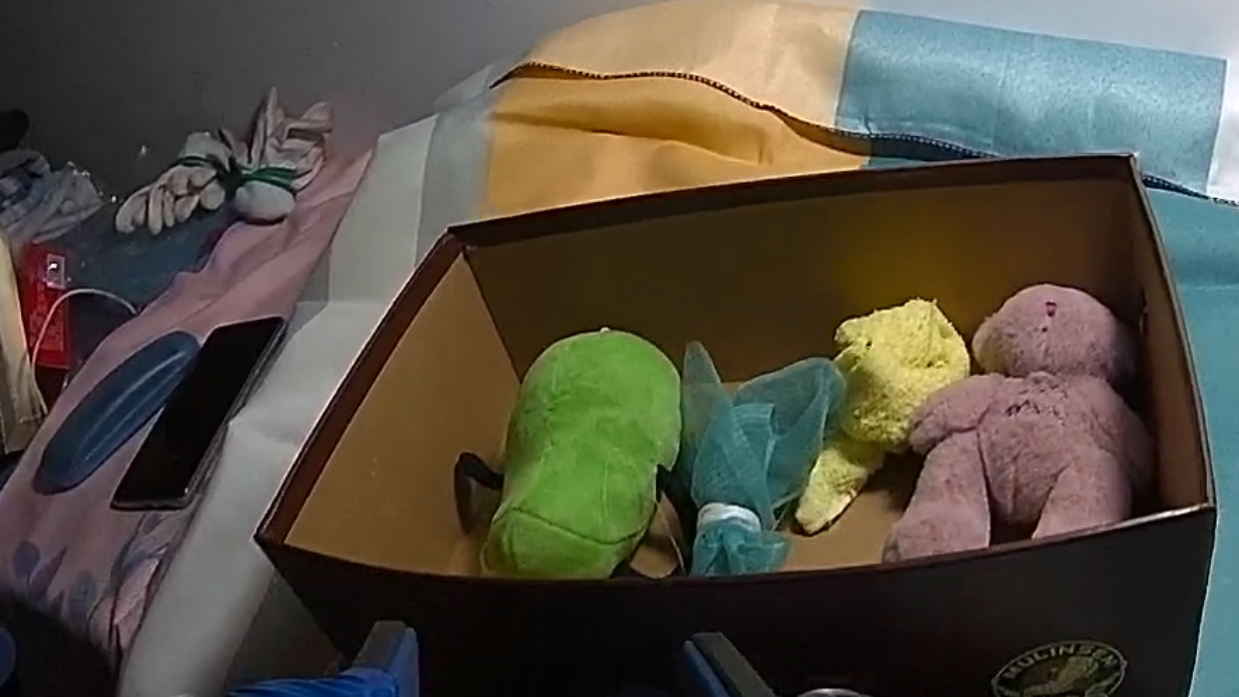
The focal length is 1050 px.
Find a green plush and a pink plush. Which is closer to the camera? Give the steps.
Green plush: pixel (594, 427), depth ≈ 43.0 cm
Pink plush: pixel (1030, 439), depth ≈ 37.0 cm
Compare the depths: 37.0 < 43.0
Closer to the camera: pink plush
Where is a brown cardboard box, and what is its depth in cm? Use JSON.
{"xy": [742, 268], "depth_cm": 47.3}
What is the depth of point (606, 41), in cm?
65.9
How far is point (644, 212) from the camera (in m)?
0.47
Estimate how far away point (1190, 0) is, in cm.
50.6
